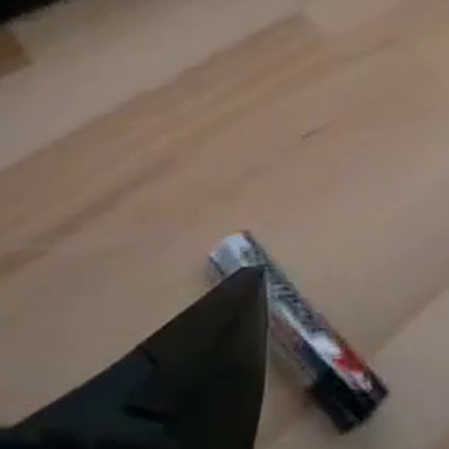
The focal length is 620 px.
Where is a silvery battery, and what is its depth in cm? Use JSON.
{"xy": [342, 382], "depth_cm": 13.7}
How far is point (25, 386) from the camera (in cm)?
13.3
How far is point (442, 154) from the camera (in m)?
0.179
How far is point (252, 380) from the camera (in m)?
0.091
